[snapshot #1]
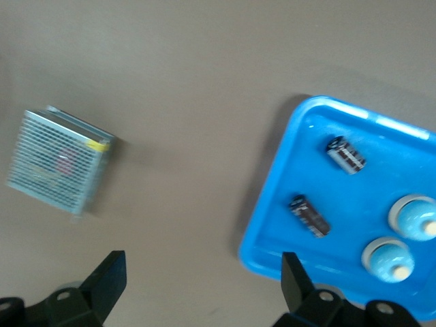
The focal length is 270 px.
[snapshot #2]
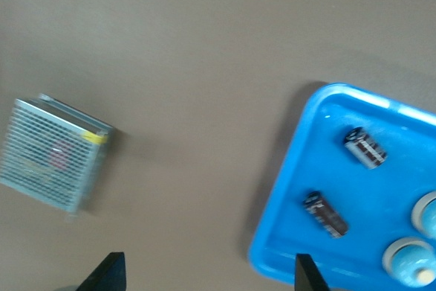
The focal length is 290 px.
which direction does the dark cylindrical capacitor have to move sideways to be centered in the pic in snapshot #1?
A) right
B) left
B)
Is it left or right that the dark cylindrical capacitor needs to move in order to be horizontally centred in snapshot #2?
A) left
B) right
A)
